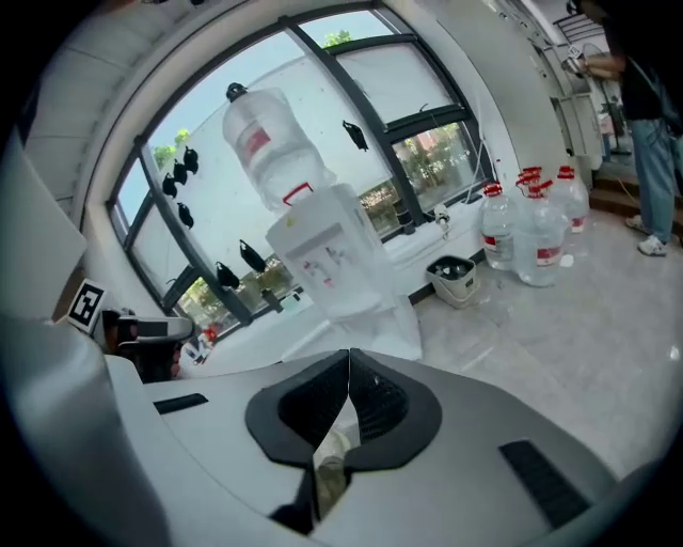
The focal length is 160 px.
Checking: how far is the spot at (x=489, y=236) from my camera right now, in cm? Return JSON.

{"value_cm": 78.6}

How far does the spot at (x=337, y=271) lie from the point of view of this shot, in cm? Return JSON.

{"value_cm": 57.5}

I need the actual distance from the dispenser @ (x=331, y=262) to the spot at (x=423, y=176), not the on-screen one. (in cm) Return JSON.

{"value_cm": 109.5}

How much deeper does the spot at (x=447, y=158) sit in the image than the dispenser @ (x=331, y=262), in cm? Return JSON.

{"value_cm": 49.5}

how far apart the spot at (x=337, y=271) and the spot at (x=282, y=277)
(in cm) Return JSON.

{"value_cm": 84.9}

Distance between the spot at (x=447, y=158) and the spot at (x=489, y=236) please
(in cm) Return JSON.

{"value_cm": 78.0}

